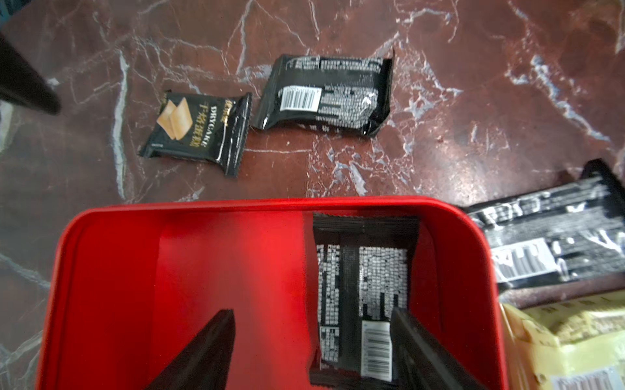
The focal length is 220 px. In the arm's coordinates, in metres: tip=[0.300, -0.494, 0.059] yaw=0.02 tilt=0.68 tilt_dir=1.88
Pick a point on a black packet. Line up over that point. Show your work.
Black packet: at (324, 94)
Spot straight below the gripper: (320, 303)
Offset right in the image ≈ 0.003 m
Offset up in the image ≈ 0.115 m
Image right, in the arm's axes = (cos(yaw), sin(yaw)) = (cos(0.02), sin(0.02)) = (1.000, 0.020)
Image up, in the arm's axes = (-sin(yaw), cos(yaw)) = (-0.020, 1.000)
Move = offset right × image right + offset up × image up = 0.003 × (1.000, 0.020) + 0.115 × (-0.020, 1.000) = (0.001, 0.115) m
Goal = tip + move = (0.300, -0.494) + (0.001, 0.115) = (0.301, -0.379) m
Distance to move = √(0.001² + 0.115²) = 0.115 m
Lined up to begin with (within 0.02 m)? 0.115 ≥ 0.02, so no
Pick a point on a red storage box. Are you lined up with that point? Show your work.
Red storage box: at (153, 266)
Spot straight below the gripper: (320, 303)
Offset right in the image ≈ -0.120 m
Offset up in the image ≈ 0.014 m
Image right, in the arm's axes = (cos(yaw), sin(yaw)) = (cos(0.02), sin(0.02)) = (1.000, 0.020)
Image up, in the arm's axes = (-sin(yaw), cos(yaw)) = (-0.020, 1.000)
Move = offset right × image right + offset up × image up = -0.120 × (1.000, 0.020) + 0.014 × (-0.020, 1.000) = (-0.120, 0.012) m
Goal = tip + move = (0.300, -0.494) + (-0.120, 0.012) = (0.180, -0.482) m
Distance to move = √((-0.120)² + 0.012²) = 0.121 m
Lined up (within 0.02 m)? 0.121 ≥ 0.02, so no
